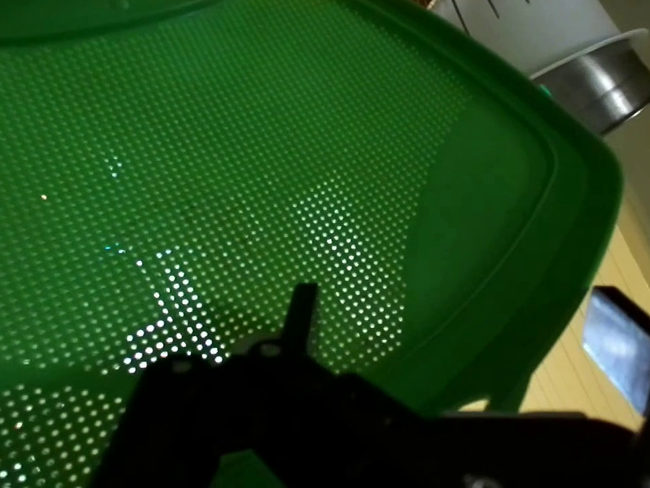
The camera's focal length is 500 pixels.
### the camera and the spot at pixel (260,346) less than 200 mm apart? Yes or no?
yes

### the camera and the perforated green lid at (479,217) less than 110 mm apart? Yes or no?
no

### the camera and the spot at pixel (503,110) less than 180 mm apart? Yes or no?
no

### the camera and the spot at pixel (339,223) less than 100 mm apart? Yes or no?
no

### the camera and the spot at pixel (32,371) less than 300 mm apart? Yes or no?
yes

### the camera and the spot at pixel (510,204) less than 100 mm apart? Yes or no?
no

